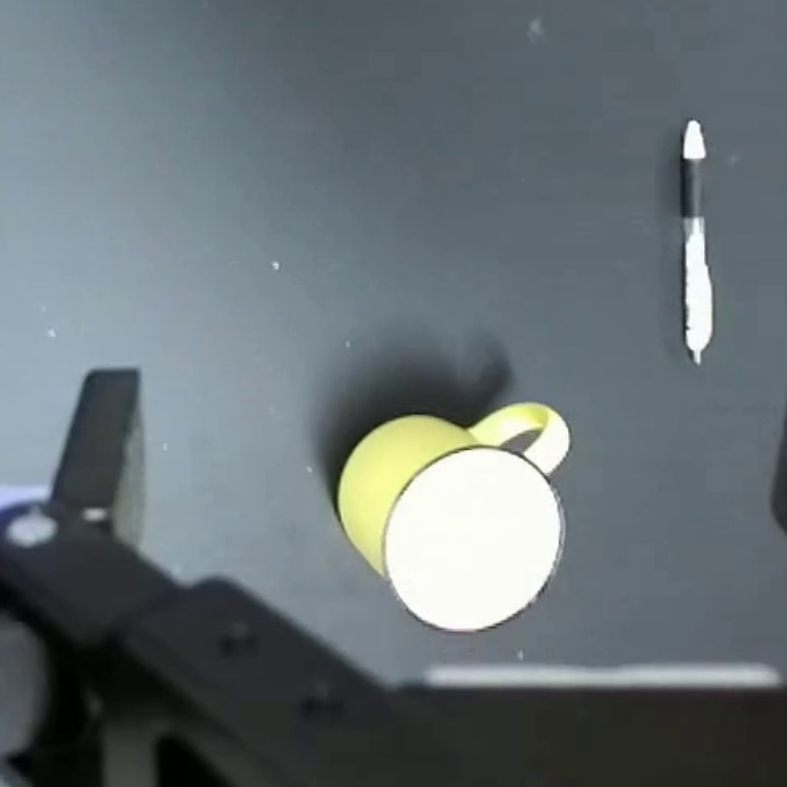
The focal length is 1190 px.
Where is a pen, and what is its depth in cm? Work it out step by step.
Location: (697, 140)
Edge pixels: (692, 120), (700, 361)
Apparent span = sqrt((700 - 692)^2 + (361 - 120)^2) = 241 px
Actual span: about 14.1 cm
Distance = focal length * actual span / apparent span = 1190 * 14.1 / 241 = 69.6 cm
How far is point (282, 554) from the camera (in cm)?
64.7
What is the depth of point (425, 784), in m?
0.074
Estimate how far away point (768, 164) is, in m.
0.697
